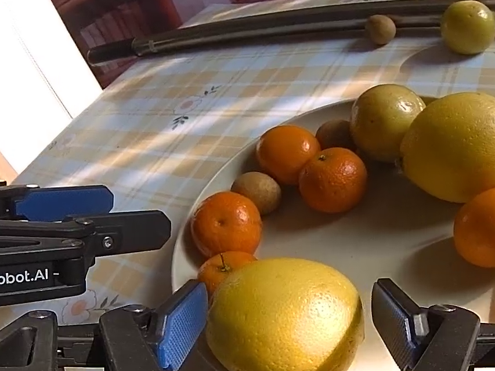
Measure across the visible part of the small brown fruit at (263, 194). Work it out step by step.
Actual size ≈ 2.8 cm
Opposite edges: (240, 175), (278, 206)
Size in pixels = √((278 - 240)² + (206 - 175)²) = 49 px
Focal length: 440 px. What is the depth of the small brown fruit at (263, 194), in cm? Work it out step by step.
Depth = focal length · actual size / size in pixels = 440 · 2.8 / 49 = 25.1 cm
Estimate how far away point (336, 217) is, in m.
0.237
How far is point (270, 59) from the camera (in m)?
0.429
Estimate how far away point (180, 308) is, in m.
0.112
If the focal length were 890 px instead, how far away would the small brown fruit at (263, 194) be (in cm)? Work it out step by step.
Depth = focal length · actual size / size in pixels = 890 · 2.8 / 49 = 50.9 cm
